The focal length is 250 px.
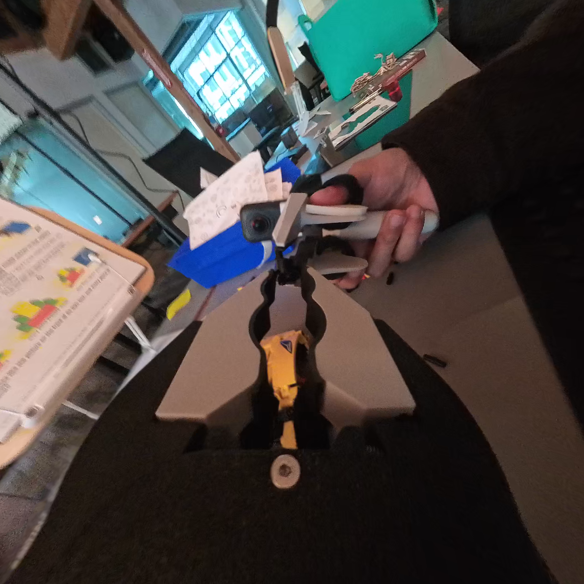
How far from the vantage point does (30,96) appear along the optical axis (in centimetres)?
53.0

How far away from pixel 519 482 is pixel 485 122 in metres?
0.249

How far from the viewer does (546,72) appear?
0.187m

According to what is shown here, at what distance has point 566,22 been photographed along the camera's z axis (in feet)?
0.606

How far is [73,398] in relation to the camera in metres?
2.837

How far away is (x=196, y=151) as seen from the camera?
142.1 centimetres

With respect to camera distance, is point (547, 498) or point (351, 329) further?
point (547, 498)

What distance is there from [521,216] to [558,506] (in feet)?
0.669

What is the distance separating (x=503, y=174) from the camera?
21.4 cm

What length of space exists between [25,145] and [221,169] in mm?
3819

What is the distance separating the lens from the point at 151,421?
0.202 ft

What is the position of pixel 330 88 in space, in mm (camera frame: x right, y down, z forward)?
(163, -857, 1084)

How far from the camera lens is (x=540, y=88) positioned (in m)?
0.190

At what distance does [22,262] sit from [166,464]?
49.4 cm

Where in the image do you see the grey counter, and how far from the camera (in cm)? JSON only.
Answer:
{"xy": [480, 319], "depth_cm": 20.0}

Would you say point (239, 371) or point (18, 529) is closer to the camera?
point (239, 371)

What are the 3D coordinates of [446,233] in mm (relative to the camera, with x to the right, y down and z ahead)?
(169, -64, 279)

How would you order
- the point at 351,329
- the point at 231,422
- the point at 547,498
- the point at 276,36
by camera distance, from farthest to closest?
the point at 276,36 > the point at 547,498 > the point at 351,329 > the point at 231,422
